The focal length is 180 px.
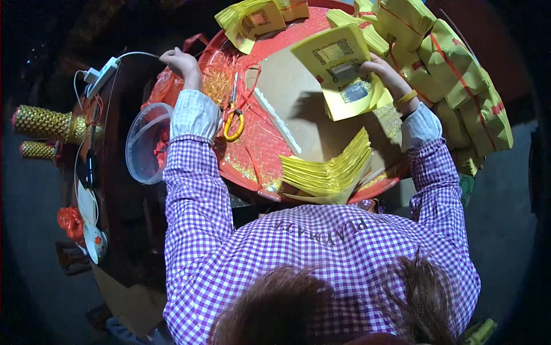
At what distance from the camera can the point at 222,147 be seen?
1.519 feet

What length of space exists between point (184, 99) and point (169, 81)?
21.3 cm

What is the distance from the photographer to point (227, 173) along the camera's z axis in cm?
42.1

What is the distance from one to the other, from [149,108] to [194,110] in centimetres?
22.8

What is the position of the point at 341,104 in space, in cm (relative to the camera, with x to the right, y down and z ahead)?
(13.9, -13.4, 31.4)

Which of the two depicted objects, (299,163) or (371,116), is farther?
(371,116)

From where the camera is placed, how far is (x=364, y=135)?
282mm

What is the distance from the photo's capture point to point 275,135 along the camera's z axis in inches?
17.94

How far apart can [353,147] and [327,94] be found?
0.416 feet

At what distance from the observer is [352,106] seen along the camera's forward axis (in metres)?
0.305

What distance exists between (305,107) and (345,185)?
9.52 inches

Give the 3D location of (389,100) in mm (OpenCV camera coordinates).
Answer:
(220, -134, 258)

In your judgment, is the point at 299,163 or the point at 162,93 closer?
the point at 299,163

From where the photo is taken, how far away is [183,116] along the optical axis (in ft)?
0.995

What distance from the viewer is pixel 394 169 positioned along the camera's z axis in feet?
1.238

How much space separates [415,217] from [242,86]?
55.7cm

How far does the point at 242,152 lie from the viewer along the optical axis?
1.538 feet

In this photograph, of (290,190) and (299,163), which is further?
(290,190)

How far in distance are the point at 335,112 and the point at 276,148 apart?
186 mm

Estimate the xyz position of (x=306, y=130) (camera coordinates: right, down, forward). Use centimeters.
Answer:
(8.7, -10.3, 42.8)

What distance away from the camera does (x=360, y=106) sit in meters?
0.291
